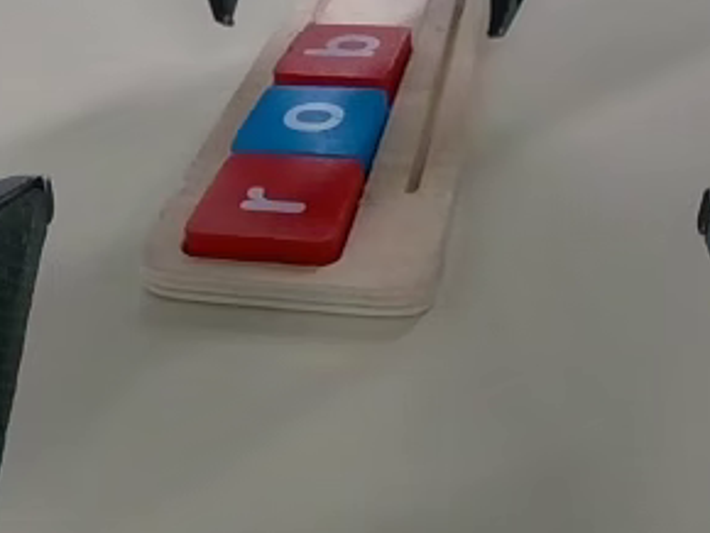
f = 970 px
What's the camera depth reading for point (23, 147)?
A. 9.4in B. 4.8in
A
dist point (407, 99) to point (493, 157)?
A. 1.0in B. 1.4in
A
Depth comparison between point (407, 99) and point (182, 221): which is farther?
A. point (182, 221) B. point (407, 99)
B
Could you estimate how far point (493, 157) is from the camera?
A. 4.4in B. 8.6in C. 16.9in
B
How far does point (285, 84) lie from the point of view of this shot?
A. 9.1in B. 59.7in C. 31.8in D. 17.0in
A
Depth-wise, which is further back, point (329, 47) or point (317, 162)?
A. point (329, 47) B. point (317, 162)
A
